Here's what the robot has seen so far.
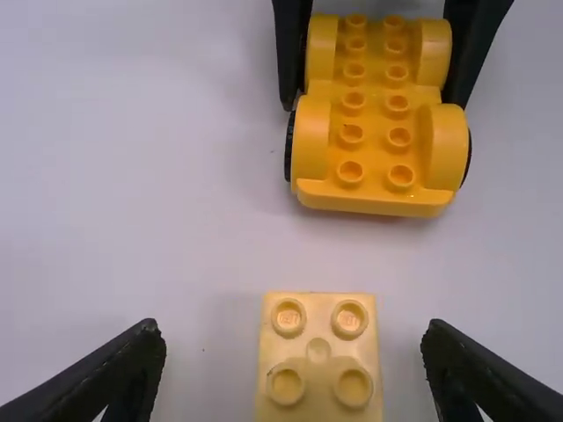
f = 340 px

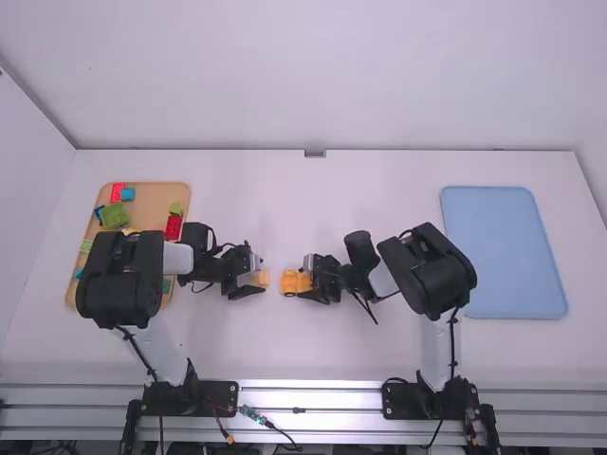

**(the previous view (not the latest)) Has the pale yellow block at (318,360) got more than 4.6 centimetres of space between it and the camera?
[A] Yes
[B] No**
A

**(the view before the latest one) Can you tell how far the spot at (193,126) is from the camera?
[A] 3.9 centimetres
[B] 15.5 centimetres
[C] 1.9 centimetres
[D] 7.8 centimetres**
B

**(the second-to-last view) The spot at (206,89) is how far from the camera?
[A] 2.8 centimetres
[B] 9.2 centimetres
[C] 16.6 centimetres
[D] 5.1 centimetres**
C

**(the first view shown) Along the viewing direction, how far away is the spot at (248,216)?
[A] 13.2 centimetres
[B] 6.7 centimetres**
A

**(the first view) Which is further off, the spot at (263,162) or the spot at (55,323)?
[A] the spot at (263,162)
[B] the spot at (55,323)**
A

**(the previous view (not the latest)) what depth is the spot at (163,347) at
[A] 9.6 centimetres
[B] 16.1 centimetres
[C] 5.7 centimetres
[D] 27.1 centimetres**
A

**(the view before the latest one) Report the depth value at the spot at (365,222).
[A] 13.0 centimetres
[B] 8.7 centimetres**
A

